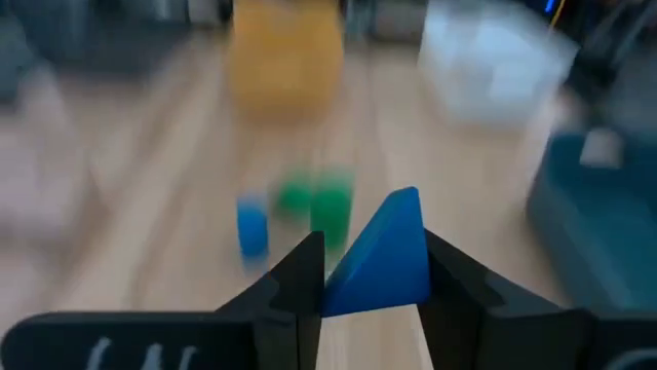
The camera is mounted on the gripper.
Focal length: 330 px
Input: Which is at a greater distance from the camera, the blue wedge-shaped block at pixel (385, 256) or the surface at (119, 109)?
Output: The surface at (119, 109)
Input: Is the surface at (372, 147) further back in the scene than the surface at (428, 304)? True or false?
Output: True
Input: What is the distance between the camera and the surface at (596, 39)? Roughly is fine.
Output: 2708 mm
